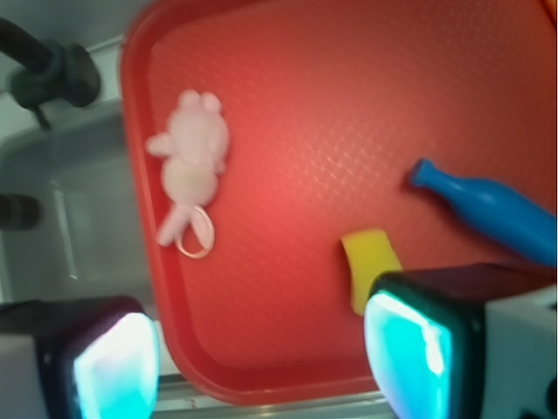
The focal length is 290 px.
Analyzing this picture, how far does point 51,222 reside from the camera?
0.244 m

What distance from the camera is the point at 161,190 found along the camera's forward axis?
207mm

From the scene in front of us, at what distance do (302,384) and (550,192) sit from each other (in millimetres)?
220

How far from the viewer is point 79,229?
239 mm

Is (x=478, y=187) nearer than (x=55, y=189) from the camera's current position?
Yes

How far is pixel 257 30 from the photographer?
21.8 cm

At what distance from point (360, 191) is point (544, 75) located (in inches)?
6.59

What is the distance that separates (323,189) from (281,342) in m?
0.114

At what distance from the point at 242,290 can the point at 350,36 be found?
0.673 ft

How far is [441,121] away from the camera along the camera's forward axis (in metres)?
0.197

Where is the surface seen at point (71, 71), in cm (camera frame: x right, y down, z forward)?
(-15.3, -11.3, 21.4)

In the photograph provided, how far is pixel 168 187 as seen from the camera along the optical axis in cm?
19.2

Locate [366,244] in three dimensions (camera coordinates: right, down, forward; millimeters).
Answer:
(61, 19, 172)

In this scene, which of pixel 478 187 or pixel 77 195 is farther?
pixel 77 195

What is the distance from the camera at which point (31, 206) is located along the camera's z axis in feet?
0.812

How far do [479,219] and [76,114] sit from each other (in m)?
0.319

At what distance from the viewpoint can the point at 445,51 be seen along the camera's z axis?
198mm

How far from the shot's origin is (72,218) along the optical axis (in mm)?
240

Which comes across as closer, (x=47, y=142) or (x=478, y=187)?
(x=478, y=187)

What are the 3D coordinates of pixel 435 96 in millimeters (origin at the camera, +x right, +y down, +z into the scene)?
(122, -84, 198)

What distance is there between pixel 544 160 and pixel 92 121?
355mm
